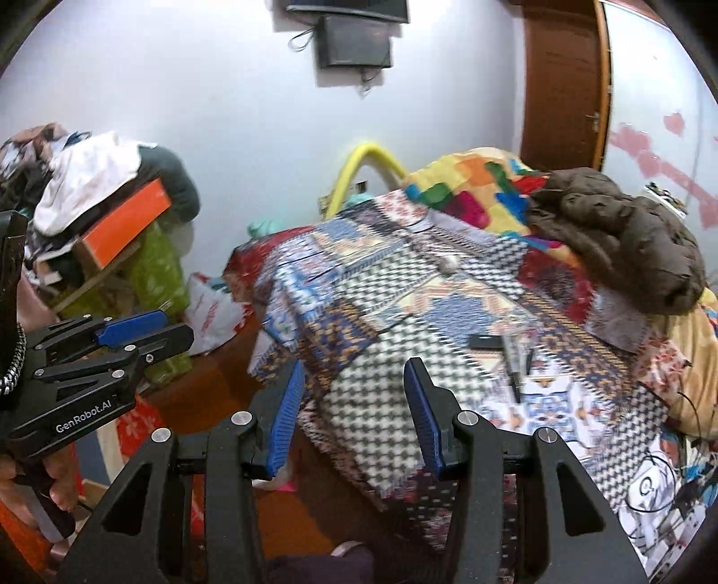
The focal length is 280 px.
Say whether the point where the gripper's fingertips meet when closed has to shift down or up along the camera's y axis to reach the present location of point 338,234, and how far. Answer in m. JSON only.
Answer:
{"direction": "up", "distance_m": 0.182}

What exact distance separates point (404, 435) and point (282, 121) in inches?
48.33

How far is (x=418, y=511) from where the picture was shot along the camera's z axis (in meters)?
0.308

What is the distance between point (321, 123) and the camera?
111.8cm

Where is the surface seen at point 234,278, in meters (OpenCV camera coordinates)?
(-0.322, -0.052, 0.722)

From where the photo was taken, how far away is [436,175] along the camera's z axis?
0.819 meters

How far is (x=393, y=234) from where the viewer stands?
672 mm

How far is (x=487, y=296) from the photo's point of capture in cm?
48.4

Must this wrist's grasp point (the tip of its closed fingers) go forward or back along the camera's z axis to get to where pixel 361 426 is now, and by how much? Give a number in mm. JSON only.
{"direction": "forward", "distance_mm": 270}

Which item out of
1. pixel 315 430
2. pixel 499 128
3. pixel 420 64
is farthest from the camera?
pixel 499 128

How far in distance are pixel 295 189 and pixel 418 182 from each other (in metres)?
0.646

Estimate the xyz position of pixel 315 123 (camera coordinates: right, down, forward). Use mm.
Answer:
(-166, -808, 1103)

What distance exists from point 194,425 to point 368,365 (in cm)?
75.2

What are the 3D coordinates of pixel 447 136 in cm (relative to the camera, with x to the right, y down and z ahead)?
(68.2, -113.5, 163.8)

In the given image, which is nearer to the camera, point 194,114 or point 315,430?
point 315,430

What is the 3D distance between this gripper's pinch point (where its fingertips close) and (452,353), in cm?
31.7

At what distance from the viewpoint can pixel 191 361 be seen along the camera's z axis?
981 millimetres

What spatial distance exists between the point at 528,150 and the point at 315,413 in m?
3.084

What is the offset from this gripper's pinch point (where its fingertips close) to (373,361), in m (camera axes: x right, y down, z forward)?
(0.034, 0.064, 0.293)

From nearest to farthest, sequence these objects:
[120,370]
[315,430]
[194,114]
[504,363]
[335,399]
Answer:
[120,370] → [504,363] → [335,399] → [315,430] → [194,114]

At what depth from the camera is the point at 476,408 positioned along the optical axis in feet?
1.082

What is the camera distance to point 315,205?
53.72 inches

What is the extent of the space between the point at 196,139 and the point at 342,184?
2.429 ft

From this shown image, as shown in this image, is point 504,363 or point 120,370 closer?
point 120,370

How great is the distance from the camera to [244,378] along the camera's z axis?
92.7 cm

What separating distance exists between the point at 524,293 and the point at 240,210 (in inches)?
45.13

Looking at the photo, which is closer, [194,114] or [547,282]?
[547,282]
